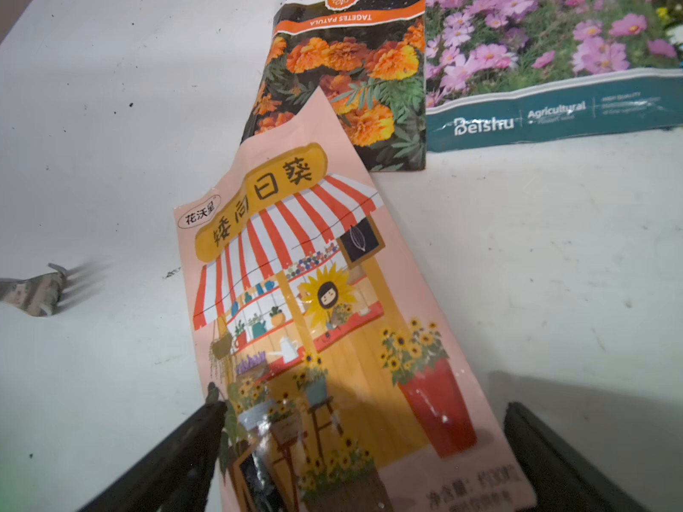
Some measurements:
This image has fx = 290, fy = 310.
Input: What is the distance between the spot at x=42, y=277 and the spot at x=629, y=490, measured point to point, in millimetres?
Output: 294 mm
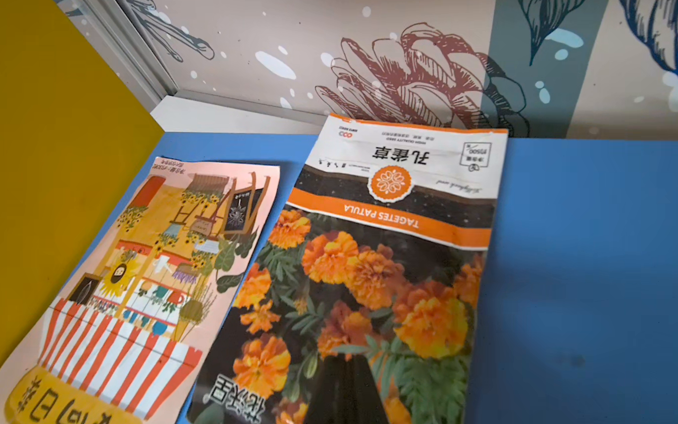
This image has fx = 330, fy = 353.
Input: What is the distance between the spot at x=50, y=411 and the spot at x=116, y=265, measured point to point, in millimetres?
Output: 68 mm
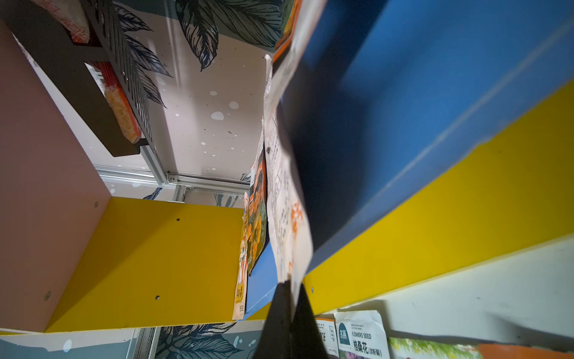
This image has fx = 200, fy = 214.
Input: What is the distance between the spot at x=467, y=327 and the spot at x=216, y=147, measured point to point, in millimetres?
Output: 628 mm
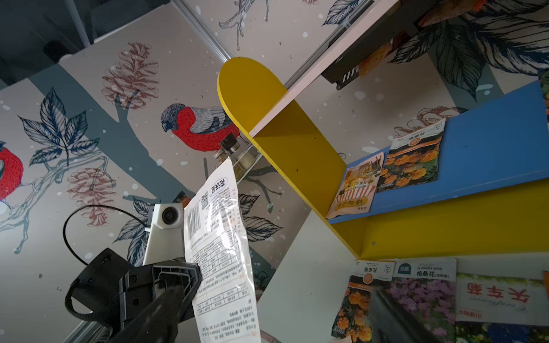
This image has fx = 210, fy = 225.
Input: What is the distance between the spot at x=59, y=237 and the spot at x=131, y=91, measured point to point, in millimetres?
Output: 456 mm
